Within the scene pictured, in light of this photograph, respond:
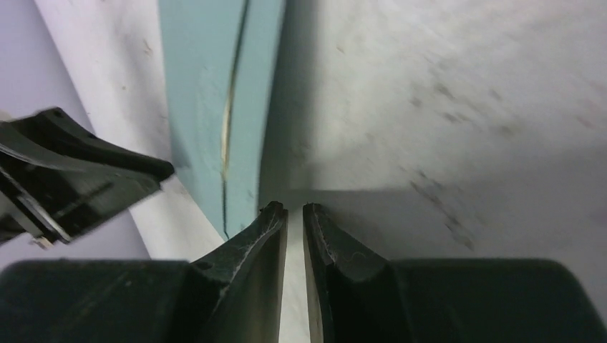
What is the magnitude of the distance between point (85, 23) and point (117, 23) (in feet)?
0.43

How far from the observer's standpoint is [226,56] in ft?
0.52

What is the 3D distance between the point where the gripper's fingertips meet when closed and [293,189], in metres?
0.01

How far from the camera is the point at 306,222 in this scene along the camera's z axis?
128mm

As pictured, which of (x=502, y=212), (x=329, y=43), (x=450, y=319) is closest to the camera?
(x=450, y=319)

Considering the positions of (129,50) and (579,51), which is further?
(129,50)

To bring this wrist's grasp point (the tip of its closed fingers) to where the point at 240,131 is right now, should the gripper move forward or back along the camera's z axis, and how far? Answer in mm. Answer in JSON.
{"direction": "forward", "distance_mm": 26}

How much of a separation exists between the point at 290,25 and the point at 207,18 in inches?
2.54

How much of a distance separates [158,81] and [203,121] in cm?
7.5

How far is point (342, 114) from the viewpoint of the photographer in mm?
117

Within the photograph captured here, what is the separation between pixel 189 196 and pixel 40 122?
133mm

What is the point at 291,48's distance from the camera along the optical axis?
0.12 metres

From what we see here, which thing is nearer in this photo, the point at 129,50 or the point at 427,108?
the point at 427,108

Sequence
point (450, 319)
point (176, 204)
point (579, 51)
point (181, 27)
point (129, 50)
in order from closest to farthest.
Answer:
point (450, 319), point (579, 51), point (181, 27), point (129, 50), point (176, 204)

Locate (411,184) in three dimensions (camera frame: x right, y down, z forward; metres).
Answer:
(0.037, 0.004, 0.105)

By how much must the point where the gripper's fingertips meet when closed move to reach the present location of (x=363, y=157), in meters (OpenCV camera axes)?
(0.027, -0.023, -0.033)

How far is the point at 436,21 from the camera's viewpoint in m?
0.08

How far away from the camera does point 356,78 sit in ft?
0.35

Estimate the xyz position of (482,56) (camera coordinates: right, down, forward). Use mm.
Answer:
(45, -28, 76)

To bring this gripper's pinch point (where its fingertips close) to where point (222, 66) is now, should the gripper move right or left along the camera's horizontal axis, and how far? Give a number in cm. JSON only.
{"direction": "left", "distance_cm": 3.9}

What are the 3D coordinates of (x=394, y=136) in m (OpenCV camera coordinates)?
(0.031, -0.012, 0.103)

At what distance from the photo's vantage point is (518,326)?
0.097ft

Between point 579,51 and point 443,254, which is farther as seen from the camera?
point 443,254

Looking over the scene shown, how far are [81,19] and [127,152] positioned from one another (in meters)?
0.23

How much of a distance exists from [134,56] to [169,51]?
8.6 centimetres

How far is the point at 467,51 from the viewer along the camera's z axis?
0.255ft

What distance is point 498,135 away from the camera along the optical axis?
3.13 inches
